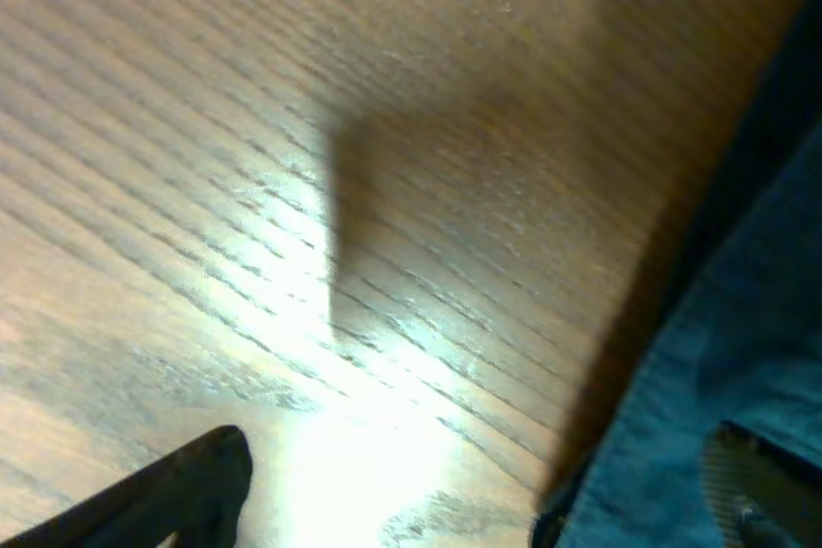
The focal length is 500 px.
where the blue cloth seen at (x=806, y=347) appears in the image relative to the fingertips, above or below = above
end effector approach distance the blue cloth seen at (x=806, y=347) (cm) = 3.7
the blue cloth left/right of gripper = right
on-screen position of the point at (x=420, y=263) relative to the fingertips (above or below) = above
